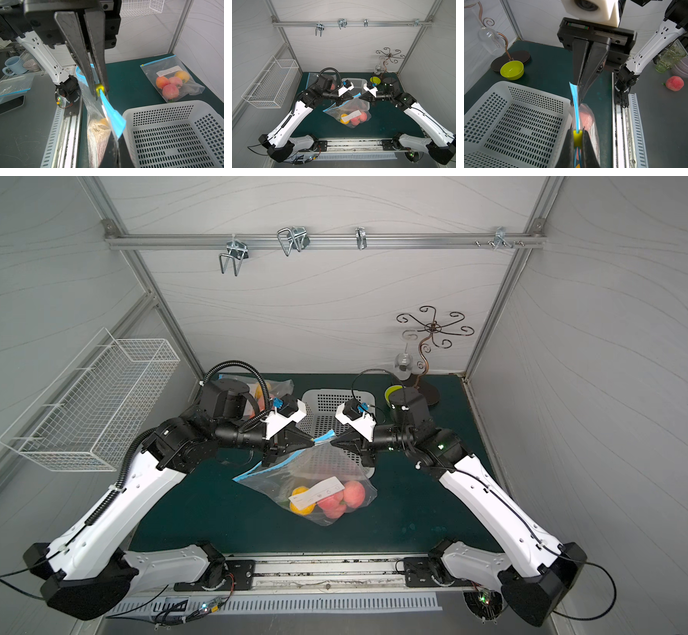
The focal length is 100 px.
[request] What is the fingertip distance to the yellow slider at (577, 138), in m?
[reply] 0.010 m
